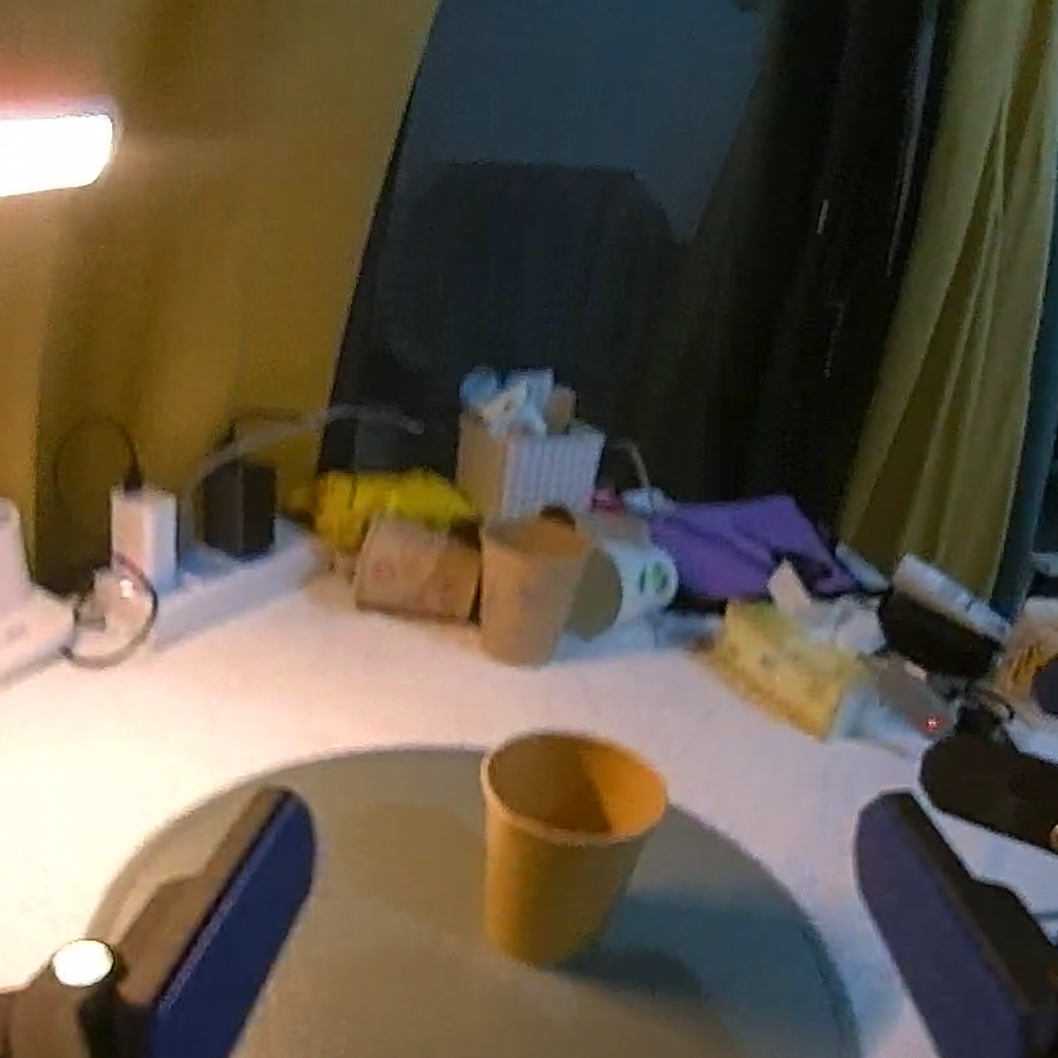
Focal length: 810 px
Input: Is the tan cup at <572, 807> wider than 0.1 m across?
Output: No.
Input: Judging by the image, which way, down or up, should the tan cup at <572, 807> go to reach the white basket at <506, 473>?
Output: Up.
Input: From the camera's point of view, does the white basket at <506, 473> need to move closer or farther to get to the tan cup at <572, 807>?
Output: Closer.
